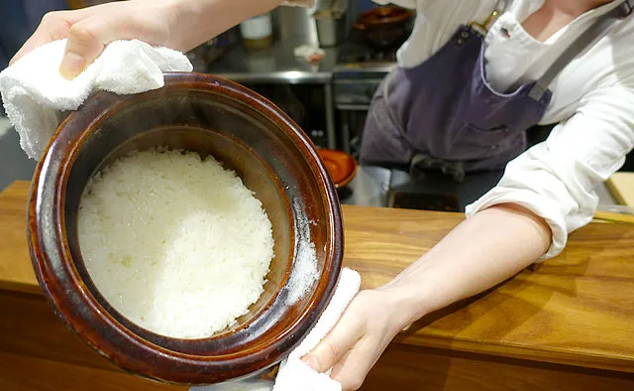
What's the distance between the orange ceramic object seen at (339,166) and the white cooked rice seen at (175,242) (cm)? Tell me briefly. Looks like 54.3cm.
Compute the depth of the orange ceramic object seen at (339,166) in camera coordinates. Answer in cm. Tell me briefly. 103.8cm, roughly.
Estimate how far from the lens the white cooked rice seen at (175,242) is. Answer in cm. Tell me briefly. It's 52.8cm away.
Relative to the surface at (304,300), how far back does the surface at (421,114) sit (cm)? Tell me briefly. 49.4cm.
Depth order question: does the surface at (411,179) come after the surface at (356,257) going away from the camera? yes
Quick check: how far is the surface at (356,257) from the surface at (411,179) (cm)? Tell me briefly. I'd say 41.1cm.
